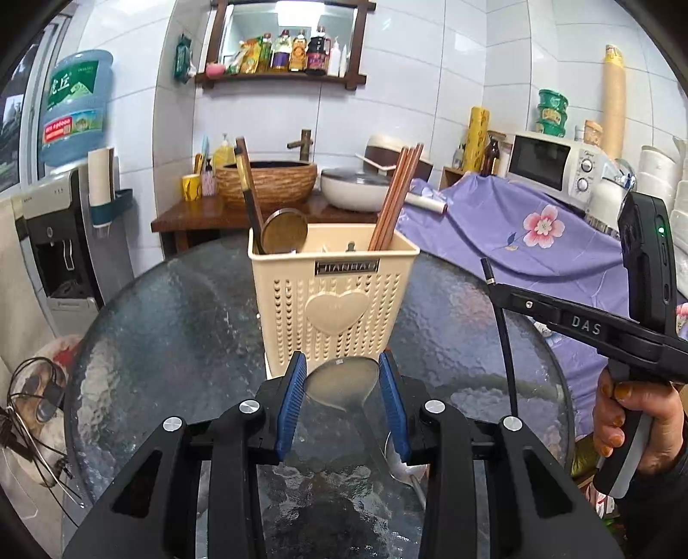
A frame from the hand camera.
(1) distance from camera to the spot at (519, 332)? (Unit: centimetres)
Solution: 39.4 cm
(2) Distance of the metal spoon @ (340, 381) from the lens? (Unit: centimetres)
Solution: 28.6 cm
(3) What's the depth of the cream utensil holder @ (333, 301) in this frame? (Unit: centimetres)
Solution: 22.1 cm
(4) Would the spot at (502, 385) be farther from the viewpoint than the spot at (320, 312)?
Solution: yes
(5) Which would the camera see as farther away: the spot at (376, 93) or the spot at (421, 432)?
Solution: the spot at (376, 93)
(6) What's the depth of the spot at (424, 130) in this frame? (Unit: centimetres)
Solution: 113.6 cm
